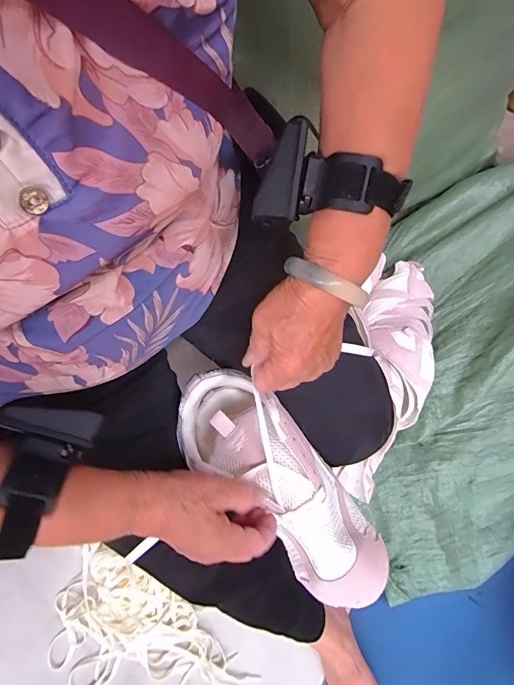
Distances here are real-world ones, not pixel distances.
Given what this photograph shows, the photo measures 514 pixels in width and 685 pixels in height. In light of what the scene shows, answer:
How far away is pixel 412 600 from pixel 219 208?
0.72m

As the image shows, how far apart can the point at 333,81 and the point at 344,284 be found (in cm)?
13.2

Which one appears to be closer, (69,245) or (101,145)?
(101,145)

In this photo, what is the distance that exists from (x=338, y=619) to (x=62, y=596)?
1.417 ft

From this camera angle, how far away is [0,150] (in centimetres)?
16.4

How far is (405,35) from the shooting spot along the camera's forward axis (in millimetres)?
231

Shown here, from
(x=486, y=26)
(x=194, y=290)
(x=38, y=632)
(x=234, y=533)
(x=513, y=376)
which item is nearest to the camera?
(x=234, y=533)

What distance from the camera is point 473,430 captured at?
70.2 cm

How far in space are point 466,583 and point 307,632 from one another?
0.29 meters

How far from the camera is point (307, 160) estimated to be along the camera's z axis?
0.27 metres

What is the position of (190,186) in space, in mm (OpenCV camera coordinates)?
(-39, -91, 230)

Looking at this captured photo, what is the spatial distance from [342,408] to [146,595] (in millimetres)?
485

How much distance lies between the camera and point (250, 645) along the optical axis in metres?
0.64

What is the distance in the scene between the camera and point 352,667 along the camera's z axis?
57.9cm

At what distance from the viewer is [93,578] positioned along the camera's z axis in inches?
24.59

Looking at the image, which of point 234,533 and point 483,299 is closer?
point 234,533

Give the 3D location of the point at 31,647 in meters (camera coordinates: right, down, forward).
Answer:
(-0.344, 0.466, 0.603)

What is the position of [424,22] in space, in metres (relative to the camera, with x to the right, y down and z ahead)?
(0.098, -0.187, 0.231)

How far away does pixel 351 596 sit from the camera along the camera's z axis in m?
0.34

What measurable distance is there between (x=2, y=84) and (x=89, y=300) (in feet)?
0.49

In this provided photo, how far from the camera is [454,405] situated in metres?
0.69

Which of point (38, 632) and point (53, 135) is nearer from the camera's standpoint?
point (53, 135)

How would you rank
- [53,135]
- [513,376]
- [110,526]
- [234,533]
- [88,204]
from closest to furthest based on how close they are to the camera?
1. [53,135]
2. [88,204]
3. [110,526]
4. [234,533]
5. [513,376]
